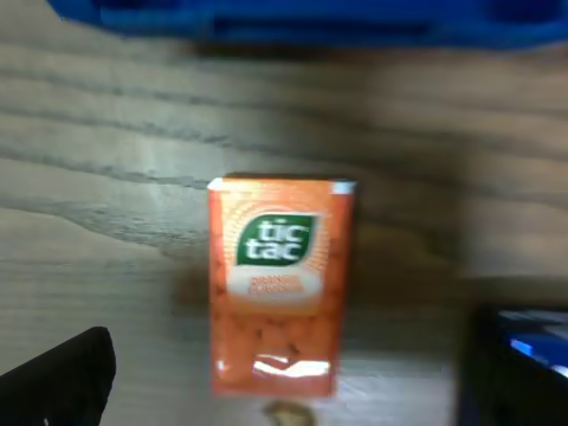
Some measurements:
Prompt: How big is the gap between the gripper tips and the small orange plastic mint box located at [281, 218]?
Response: About 0.035 meters

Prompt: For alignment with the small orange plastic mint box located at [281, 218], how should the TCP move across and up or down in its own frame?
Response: Left 0.002 meters, up 0.028 meters

